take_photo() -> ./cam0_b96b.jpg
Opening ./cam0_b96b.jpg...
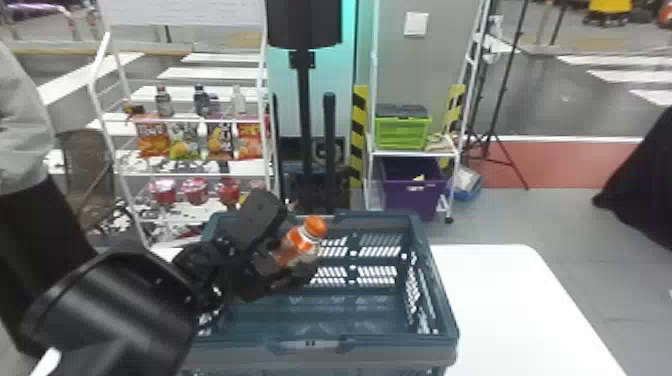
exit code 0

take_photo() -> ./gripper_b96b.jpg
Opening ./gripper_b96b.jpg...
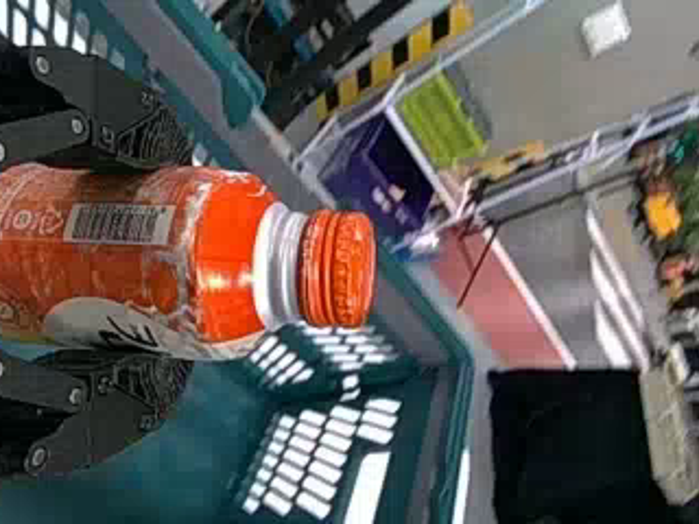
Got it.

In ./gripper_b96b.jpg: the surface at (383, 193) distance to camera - 1706 mm.
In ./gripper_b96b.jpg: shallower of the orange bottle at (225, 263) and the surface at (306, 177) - The orange bottle at (225, 263).
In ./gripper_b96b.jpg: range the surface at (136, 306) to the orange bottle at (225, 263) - 29 mm.
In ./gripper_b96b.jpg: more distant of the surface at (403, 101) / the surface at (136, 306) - The surface at (403, 101).
